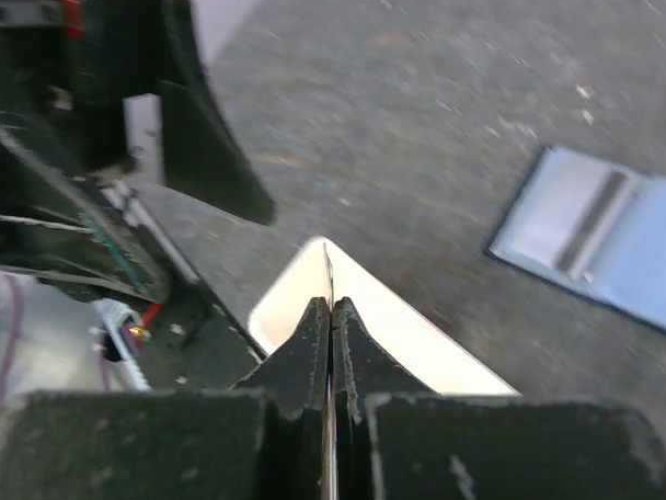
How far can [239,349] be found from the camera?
0.461 meters

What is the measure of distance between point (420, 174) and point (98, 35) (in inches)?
11.45

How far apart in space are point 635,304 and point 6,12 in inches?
14.25

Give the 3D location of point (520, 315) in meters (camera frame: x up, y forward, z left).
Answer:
(-0.048, 0.345, -0.138)

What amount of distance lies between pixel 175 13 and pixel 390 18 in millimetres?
363

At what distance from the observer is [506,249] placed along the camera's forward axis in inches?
14.30

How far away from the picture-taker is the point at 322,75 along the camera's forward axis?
55.2 cm

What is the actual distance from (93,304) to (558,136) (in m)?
0.563

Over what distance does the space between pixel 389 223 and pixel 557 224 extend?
0.465 feet

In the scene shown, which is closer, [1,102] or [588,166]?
[1,102]

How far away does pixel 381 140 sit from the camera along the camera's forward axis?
471mm

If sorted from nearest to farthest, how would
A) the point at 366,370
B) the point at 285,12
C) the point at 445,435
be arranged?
the point at 445,435
the point at 366,370
the point at 285,12

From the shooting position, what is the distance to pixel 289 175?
0.517m

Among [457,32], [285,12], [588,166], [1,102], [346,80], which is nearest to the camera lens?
[1,102]

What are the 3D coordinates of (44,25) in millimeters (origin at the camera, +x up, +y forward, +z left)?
(92, 195, 119)

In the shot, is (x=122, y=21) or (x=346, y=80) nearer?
(x=122, y=21)

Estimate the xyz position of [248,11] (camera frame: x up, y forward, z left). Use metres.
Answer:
(0.344, 0.684, 0.122)

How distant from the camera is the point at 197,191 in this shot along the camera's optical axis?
260 mm

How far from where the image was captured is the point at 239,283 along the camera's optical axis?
0.495 metres

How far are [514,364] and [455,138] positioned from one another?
0.206 metres

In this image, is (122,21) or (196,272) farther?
(196,272)

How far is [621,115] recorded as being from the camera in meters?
0.362

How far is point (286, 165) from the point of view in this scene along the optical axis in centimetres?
52.6
